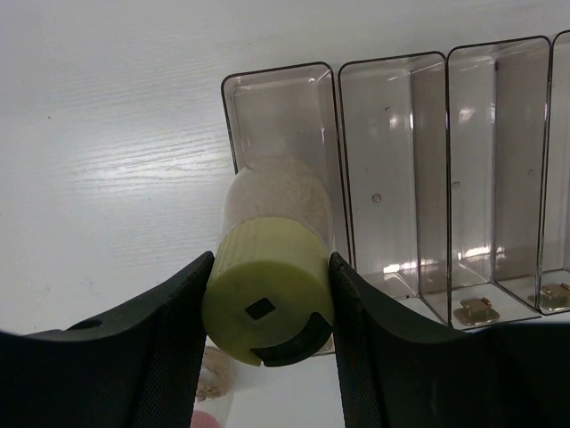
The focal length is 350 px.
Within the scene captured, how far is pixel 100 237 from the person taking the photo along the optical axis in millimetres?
317

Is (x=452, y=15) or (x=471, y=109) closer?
(x=452, y=15)

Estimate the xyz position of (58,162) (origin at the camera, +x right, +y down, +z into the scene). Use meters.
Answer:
(-0.195, -0.047, 0.299)

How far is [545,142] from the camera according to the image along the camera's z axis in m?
0.320

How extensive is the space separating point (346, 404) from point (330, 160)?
9.70 inches

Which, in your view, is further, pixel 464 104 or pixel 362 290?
pixel 464 104

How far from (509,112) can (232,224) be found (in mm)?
303

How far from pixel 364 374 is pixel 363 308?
18 millimetres

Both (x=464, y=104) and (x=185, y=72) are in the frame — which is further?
(x=464, y=104)

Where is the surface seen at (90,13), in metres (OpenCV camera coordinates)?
(-0.154, -0.161, 0.273)

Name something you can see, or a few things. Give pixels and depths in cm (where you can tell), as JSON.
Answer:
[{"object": "clear rack", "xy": [445, 177]}, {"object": "yellow-lidded jar", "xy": [267, 294], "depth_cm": 11.4}]

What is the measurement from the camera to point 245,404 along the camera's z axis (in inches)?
14.79

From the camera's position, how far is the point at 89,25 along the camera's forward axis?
0.902 feet

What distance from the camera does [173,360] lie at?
89mm

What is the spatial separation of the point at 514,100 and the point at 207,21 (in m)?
0.278

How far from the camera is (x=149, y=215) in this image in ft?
1.036

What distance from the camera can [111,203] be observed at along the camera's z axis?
0.311m

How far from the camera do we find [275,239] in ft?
0.397
